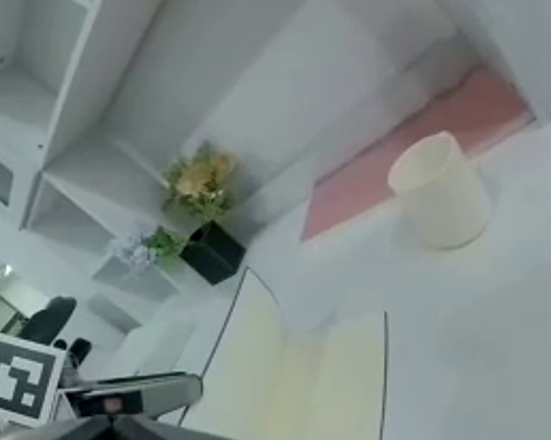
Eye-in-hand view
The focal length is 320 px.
Is it the surface at <86, 364> or the surface at <244, 122> that's closer to the camera? Reply in plain English.
The surface at <244, 122> is nearer.

Pick the nearer of the surface at <385, 184> and the surface at <391, 105>. Reply in plain English.
That would be the surface at <385, 184>.

Next: the surface at <270, 11> or the surface at <84, 368>, which is closer to the camera? Reply in plain English.
The surface at <270, 11>.

What is the distance between the camera and the surface at <385, 171> in centimetres? Reply in plain English.
Somewhere near 58.7 cm.

how far is the surface at <385, 184> from the surface at <270, 11> in real life
Use centimetres. Reply in plain English.
Looks like 36.2 cm.

